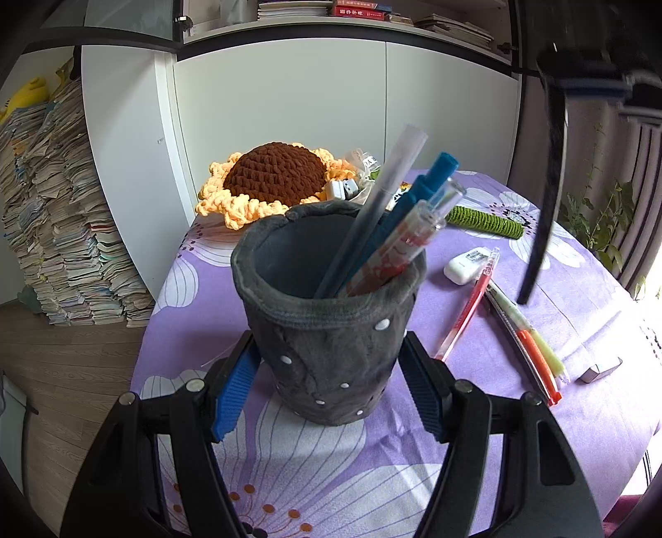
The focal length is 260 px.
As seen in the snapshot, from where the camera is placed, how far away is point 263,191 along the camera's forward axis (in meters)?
0.256

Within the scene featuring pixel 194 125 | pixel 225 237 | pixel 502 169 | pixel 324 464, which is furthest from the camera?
pixel 502 169

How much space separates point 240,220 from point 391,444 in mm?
230

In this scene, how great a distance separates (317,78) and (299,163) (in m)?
0.387

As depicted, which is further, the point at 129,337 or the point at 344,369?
the point at 129,337

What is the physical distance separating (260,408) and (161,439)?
0.073m

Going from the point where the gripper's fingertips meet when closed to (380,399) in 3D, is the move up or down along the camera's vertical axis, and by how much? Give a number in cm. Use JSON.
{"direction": "down", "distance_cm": 4.3}

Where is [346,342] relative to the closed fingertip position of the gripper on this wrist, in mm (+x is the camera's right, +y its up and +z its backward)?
(4, 14, 58)

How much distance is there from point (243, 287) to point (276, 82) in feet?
1.959

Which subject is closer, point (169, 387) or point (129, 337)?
point (169, 387)

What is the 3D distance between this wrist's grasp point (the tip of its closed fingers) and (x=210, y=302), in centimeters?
12.8

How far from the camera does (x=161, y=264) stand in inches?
24.18

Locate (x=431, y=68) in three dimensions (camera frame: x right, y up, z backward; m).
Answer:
(0.267, 0.546, -0.484)

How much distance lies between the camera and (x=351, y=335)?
0.071 meters

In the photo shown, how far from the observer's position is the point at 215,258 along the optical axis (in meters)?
0.253

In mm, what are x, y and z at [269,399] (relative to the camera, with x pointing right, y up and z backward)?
(-38, -78, -136)

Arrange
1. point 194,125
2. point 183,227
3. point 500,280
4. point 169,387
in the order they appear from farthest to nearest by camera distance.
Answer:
point 183,227 > point 194,125 > point 500,280 > point 169,387

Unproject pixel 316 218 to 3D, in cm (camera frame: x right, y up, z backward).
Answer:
(-0.7, 2.2, -10.7)

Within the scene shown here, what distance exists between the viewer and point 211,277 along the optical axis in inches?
8.96

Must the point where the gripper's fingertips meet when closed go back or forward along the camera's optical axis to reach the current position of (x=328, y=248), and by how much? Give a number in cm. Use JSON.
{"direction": "back", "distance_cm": 1.9}

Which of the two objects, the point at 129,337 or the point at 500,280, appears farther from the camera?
the point at 129,337

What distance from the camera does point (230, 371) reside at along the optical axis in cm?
8.4

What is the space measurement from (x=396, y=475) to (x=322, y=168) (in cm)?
31.8

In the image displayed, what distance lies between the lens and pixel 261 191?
25.8 cm

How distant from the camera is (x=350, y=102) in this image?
528mm

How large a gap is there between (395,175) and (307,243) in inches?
1.92

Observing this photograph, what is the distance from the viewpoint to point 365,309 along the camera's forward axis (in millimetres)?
67
